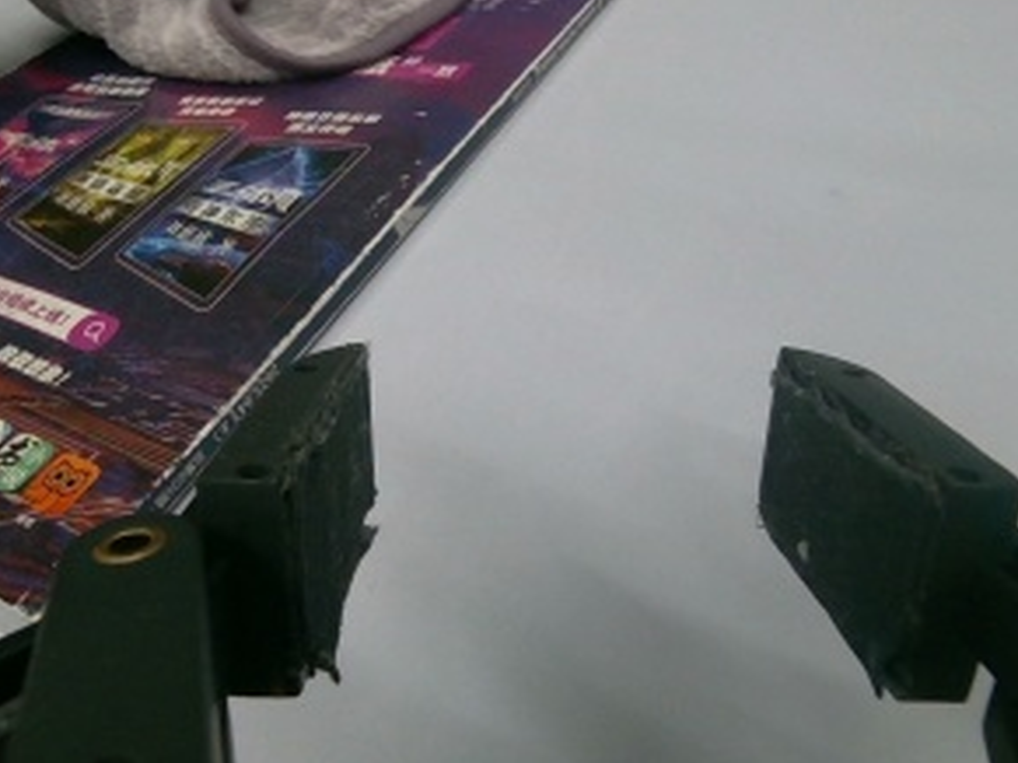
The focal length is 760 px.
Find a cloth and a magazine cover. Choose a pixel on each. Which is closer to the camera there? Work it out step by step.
Cloth: at (243, 19), depth ~ 26.2 cm
Magazine cover: at (50, 281), depth ~ 19.4 cm
Depths: 19.4 < 26.2
Closer to the camera: magazine cover
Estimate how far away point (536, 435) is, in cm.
15.1
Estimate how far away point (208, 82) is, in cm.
25.5
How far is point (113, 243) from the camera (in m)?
0.201
